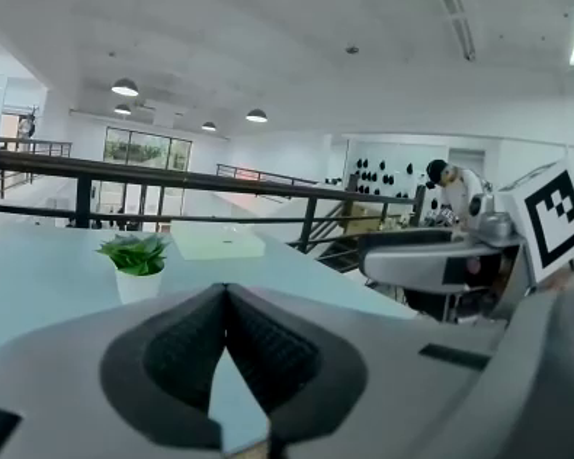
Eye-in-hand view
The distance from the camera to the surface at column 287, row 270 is 80.8 cm.
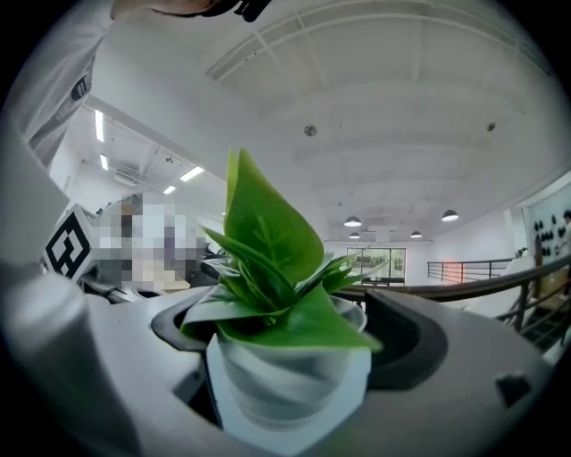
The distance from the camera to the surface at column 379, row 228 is 561.0 cm.
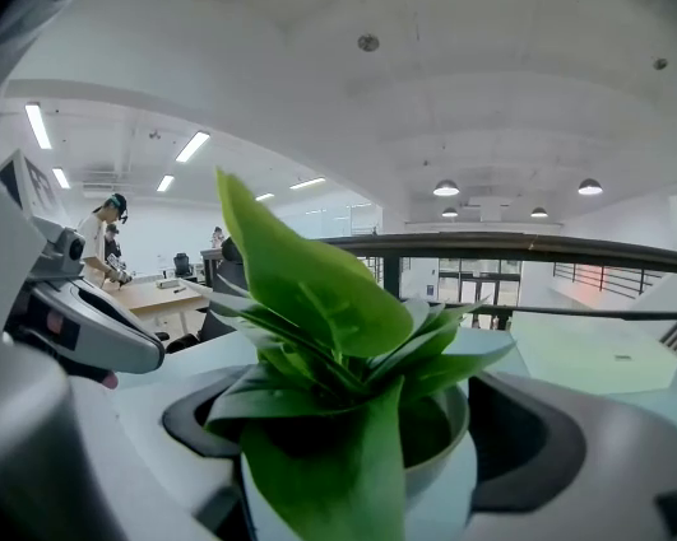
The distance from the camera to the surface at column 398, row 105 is 270.3 cm.
